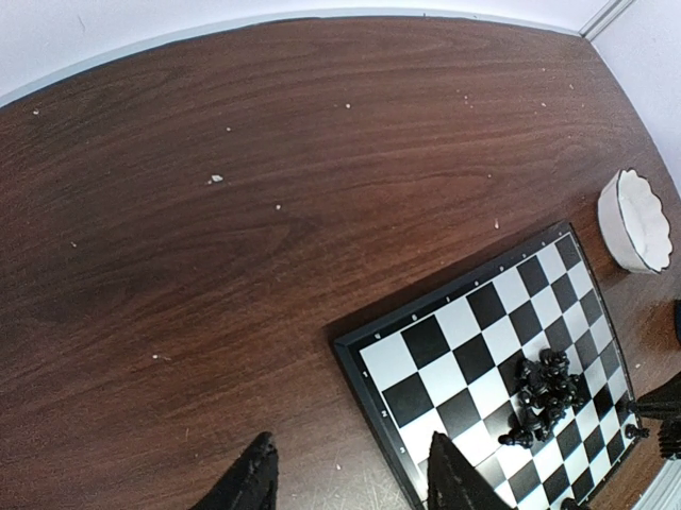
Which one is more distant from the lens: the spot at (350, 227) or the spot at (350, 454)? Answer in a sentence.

The spot at (350, 227) is farther.

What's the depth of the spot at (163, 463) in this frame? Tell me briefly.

About 202 mm.

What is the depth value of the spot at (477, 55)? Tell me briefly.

Around 385 mm.

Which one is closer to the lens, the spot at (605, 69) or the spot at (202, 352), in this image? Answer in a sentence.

The spot at (202, 352) sits closer.

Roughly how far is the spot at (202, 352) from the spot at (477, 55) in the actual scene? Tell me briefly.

Best guess: 449 mm.

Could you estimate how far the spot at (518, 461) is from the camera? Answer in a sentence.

That's 250 mm.

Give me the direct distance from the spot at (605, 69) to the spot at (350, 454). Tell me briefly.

Approximately 770 mm.

